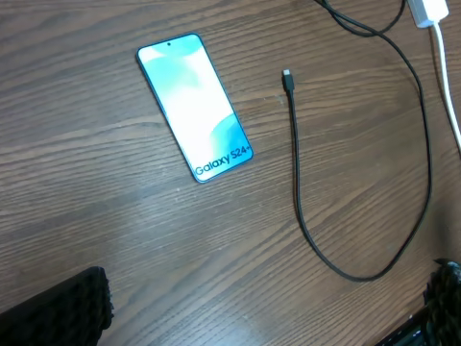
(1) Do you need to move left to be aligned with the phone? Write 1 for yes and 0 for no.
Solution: 1
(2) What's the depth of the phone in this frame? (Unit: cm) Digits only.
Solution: 34.6
